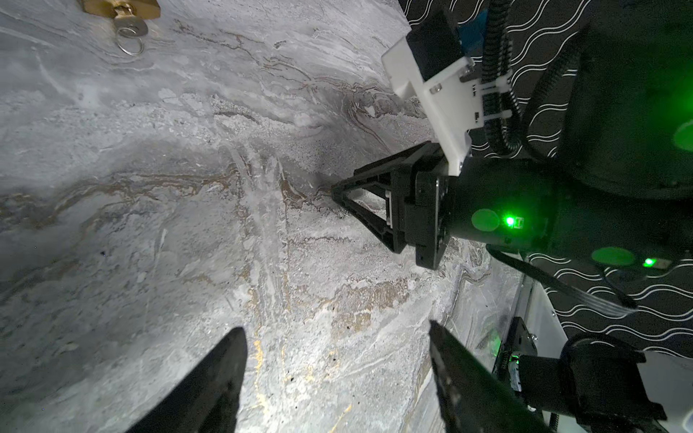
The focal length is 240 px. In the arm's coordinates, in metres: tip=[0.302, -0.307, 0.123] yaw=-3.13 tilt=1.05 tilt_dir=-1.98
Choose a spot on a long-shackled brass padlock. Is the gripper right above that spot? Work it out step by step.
Long-shackled brass padlock: at (128, 24)
Spot straight below the gripper: (247, 335)
Gap right in the picture: about -0.127 m
Gap up in the picture: about 0.201 m
Picture right, in the arm's axes = (cos(yaw), sin(yaw)) = (cos(-3.13), sin(-3.13)) = (-1.000, -0.012)
Picture up, in the arm's axes = (-sin(yaw), cos(yaw)) = (0.012, -1.000)
Move = gap right * picture right + gap up * picture up = -0.127 * (-1.000, -0.012) + 0.201 * (0.012, -1.000) = (0.129, -0.199) m
Target = tip + move = (0.302, -0.307) + (0.129, -0.199) = (0.431, -0.506) m
Length of the move = sqrt(0.129^2 + (-0.199)^2) = 0.237 m
Lined up (within 0.02 m)? 0.237 >= 0.02, so no
